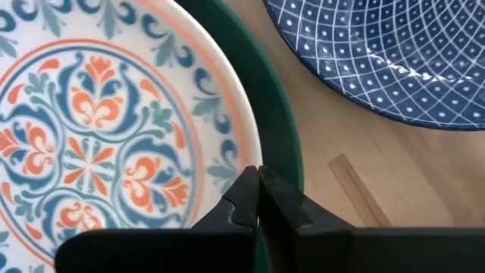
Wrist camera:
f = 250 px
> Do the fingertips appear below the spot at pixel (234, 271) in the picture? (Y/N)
N
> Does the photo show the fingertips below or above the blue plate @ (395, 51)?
below
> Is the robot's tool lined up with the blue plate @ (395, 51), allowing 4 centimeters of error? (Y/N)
N
